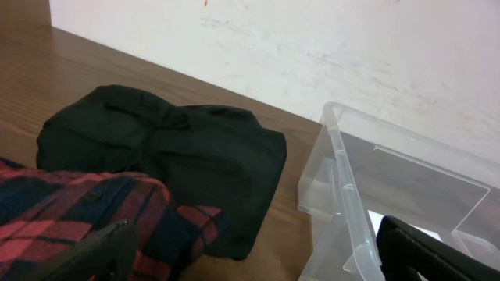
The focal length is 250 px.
(1) Which is nearer the gripper: the container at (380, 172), or the red plaid shirt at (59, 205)?
Solution: The red plaid shirt.
